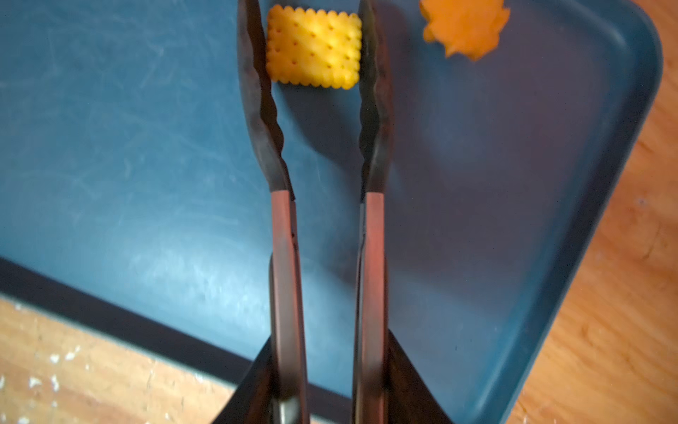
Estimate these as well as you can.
Which is nearer to us in this shot, the yellow rectangular cookie at <314, 51> or the surface at <78, 399>?
A: the yellow rectangular cookie at <314, 51>
B: the surface at <78, 399>
A: the yellow rectangular cookie at <314, 51>
Guess how far the orange flower cookie at <463, 25> is from the lens.
A: 8.3 inches
B: 2.6 inches
C: 4.7 inches
C: 4.7 inches
depth of the surface at <446, 70>
A: 0.7 inches
B: 5.3 inches
C: 1.4 inches
D: 2.7 inches
B: 5.3 inches
Can you tell how far the surface at <315, 332> is from the camera?
A: 3.1 inches
B: 10.0 inches
C: 5.6 inches
D: 18.1 inches
C: 5.6 inches
Find the distance between the surface at <182, 153> and the camera.
A: 5.0 inches
B: 9.7 inches
C: 1.4 inches
D: 2.6 inches
A: 5.0 inches
How far from the camera would you say the surface at <231, 230> is?
A: 7.4 inches
B: 3.7 inches
C: 5.2 inches
D: 10.4 inches
C: 5.2 inches
how far is the yellow rectangular cookie at <314, 51> from the orange flower cookie at <463, 25> in real life
A: 1.7 inches
B: 0.5 inches
C: 0.9 inches
D: 3.0 inches
D: 3.0 inches
